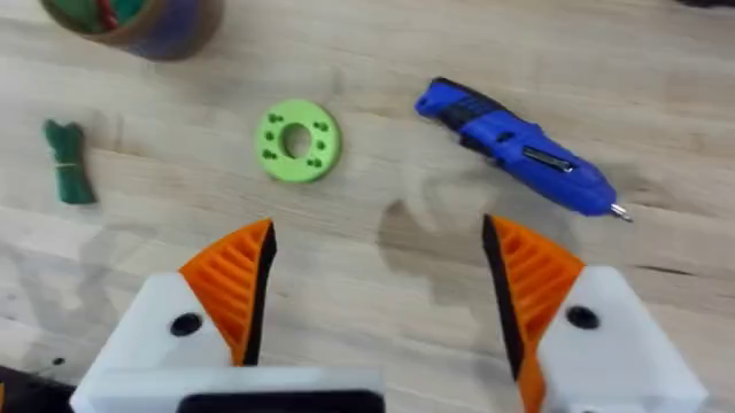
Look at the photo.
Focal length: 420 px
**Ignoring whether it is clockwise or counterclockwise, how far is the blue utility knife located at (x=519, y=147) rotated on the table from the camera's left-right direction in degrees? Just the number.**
34

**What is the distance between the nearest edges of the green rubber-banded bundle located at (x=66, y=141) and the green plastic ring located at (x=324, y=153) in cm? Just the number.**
21

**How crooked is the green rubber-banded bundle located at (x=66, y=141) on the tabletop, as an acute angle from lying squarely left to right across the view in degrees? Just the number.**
74

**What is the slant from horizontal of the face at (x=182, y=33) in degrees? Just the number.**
82

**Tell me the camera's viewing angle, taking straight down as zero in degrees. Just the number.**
9

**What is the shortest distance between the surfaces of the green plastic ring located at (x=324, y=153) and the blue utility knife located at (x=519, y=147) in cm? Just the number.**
8

